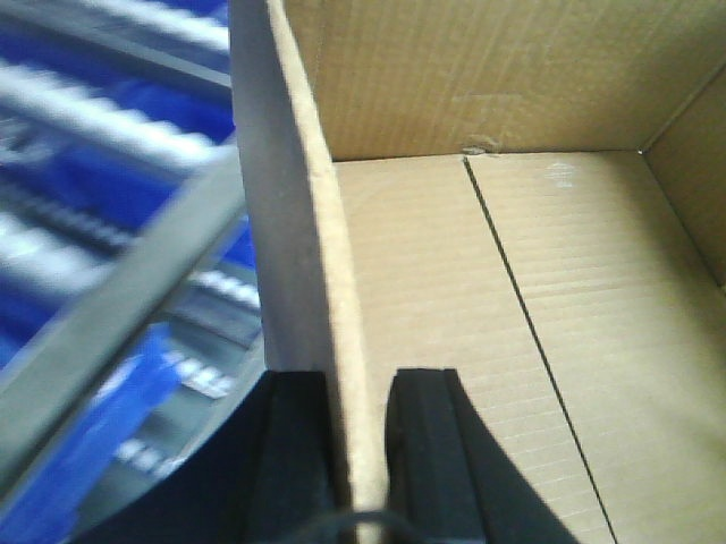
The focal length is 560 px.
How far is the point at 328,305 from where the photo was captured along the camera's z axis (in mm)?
90

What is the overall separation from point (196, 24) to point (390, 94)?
1.096 ft

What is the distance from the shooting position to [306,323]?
11.3 centimetres

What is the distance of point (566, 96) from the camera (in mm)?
340

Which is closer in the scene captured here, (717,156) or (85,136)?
(717,156)

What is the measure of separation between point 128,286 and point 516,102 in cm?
26.4

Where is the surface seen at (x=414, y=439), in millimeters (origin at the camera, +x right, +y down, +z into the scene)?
(9, 28, 82)

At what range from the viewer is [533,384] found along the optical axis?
30.2 centimetres

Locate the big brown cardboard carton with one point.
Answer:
(455, 340)

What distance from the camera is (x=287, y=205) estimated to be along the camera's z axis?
0.127 metres

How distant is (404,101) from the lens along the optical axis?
315 millimetres

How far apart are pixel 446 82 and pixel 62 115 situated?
34.0 cm

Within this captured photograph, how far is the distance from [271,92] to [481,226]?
237 millimetres

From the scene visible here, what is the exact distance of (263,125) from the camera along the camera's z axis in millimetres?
161

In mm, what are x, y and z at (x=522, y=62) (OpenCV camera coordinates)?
(94, -101, 307)

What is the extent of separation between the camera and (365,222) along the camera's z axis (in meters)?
0.334

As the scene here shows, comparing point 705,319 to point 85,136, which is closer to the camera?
point 705,319

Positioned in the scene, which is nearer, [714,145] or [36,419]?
[36,419]
